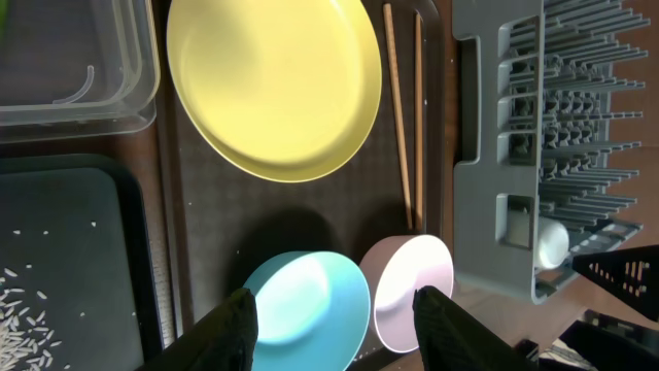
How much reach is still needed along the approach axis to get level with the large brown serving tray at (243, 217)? approx. 16.0 cm
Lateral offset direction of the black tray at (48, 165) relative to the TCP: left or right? left
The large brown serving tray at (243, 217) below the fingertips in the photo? no
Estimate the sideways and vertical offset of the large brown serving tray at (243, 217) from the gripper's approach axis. 7.1 cm left, 7.0 cm down
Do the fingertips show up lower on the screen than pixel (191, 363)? no
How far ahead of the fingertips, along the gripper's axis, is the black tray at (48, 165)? approx. 10.9 cm
